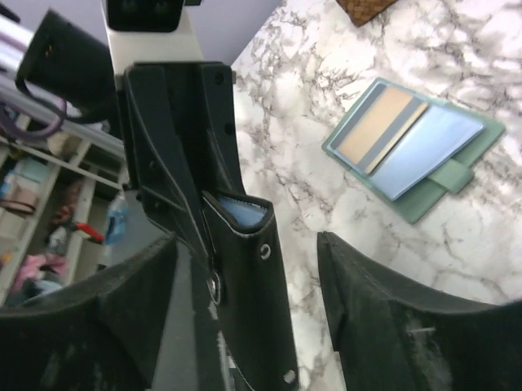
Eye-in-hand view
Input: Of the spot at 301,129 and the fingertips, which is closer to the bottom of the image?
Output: the fingertips
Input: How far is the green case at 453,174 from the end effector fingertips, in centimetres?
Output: 19.3
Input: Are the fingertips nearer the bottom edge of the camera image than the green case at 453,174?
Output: yes
